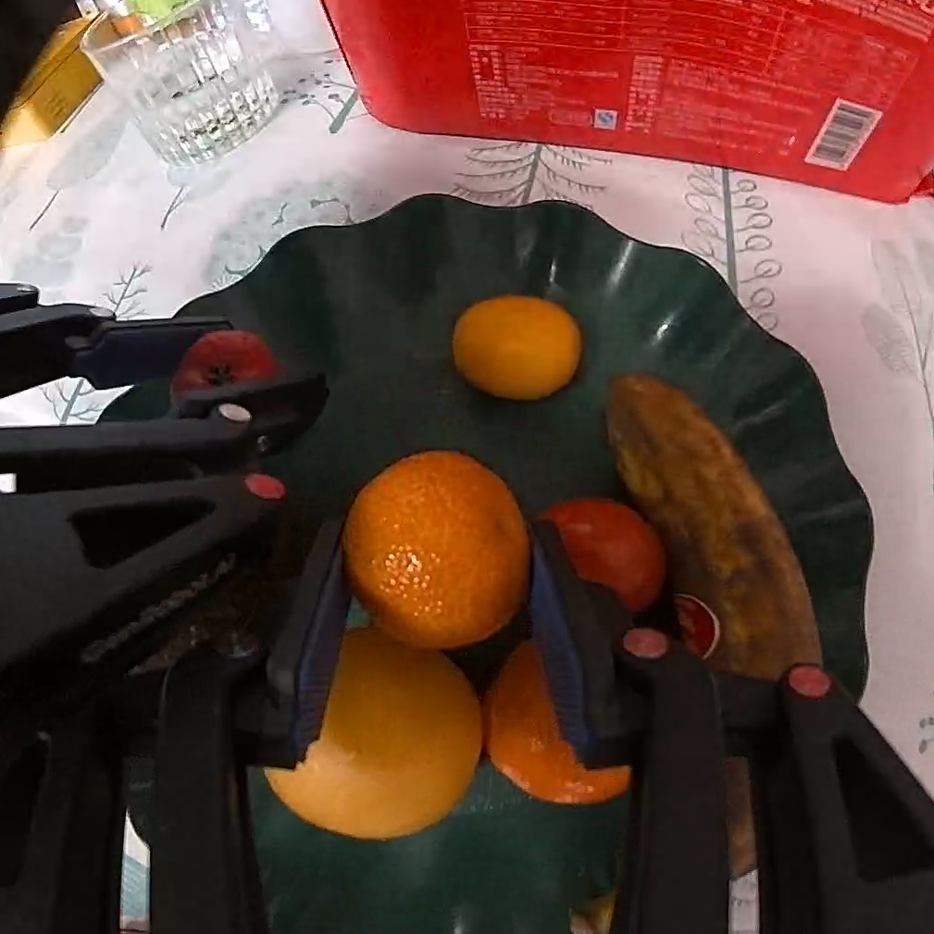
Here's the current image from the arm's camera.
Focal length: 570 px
**Tell me how wide the mandarin is. Answer in inches.**
1.4 inches

**How far does the camera sit from the browned banana? Answer in inches.**
4.8 inches

**How far from the camera would you say the mandarin is? Answer in inches.**
4.0 inches

